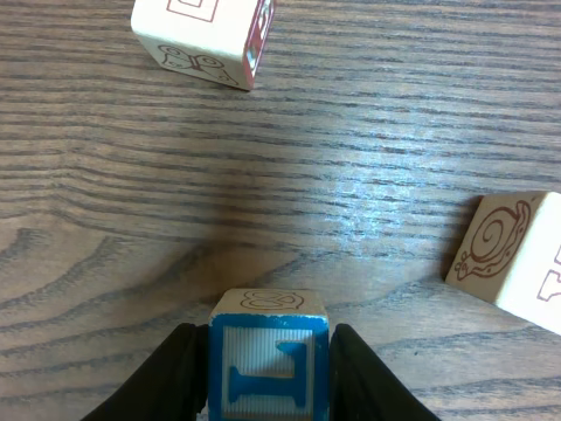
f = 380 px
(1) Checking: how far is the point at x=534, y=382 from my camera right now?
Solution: approx. 123 millimetres
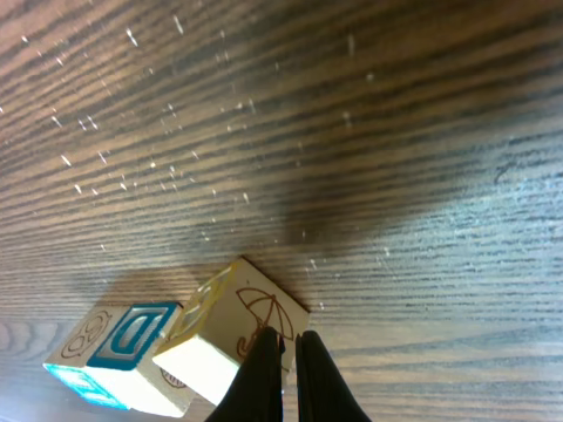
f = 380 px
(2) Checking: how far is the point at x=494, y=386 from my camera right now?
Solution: approx. 114 millimetres
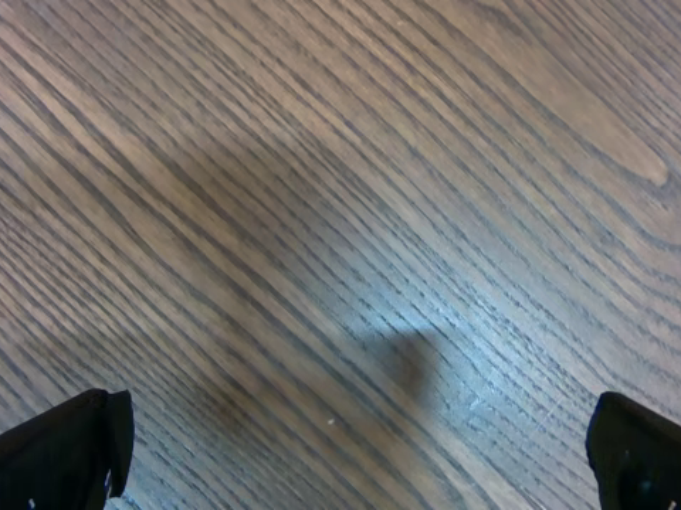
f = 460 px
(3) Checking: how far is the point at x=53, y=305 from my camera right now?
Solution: approx. 141 millimetres
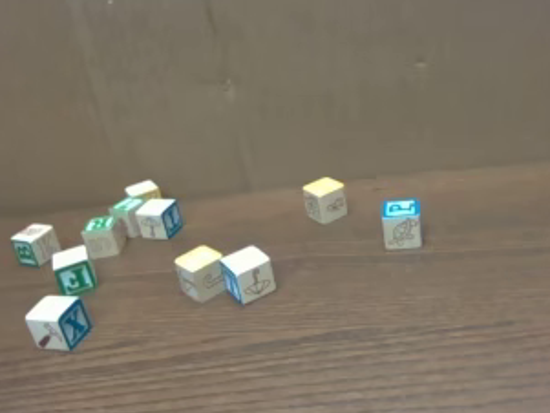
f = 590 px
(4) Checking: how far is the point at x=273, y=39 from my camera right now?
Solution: approx. 584 millimetres
